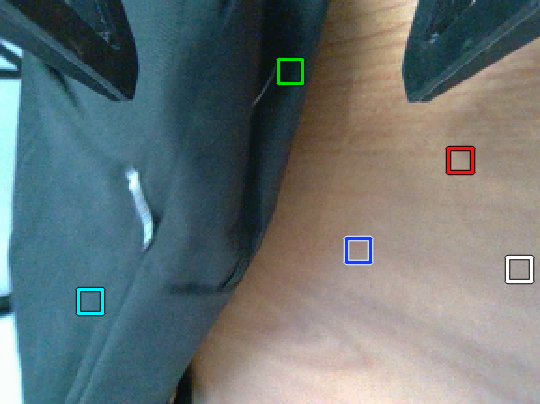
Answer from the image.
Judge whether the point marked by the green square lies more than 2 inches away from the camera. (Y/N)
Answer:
Y
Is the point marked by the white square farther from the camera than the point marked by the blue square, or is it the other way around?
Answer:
the point marked by the blue square
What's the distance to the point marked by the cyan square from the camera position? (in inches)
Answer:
about 9.2 inches
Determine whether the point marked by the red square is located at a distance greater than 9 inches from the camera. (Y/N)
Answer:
N
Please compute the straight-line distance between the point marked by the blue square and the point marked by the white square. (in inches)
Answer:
about 2.2 inches
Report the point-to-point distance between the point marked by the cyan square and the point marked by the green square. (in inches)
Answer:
about 8.2 inches
